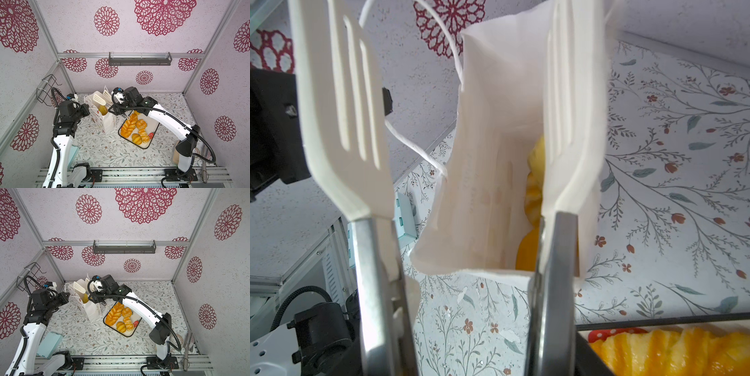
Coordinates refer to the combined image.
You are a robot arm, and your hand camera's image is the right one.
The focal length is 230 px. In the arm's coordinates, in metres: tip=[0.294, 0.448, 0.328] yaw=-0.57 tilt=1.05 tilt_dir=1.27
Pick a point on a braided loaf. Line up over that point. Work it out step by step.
Braided loaf: at (673, 351)
Where the gripper would land: (468, 312)
Error right in the picture: about 0.120 m
Error up in the picture: about -0.032 m
Picture right, in the arm's axes = (cos(yaw), sin(yaw)) = (cos(-0.57), sin(-0.57)) = (0.842, -0.540)
Picture up, in the arm's axes = (-sin(yaw), cos(yaw)) = (0.540, 0.842)
Move = error right * picture right + error up * picture up = 0.120 * (0.842, -0.540) + (-0.032) * (0.540, 0.842) = (0.084, -0.092) m
Target = tip + move = (0.294, 0.448) + (0.084, -0.092) = (0.378, 0.356) m
Length of the move = sqrt(0.084^2 + (-0.092)^2) = 0.125 m
Lined up before the move (within 0.02 m)? 0.125 >= 0.02, so no
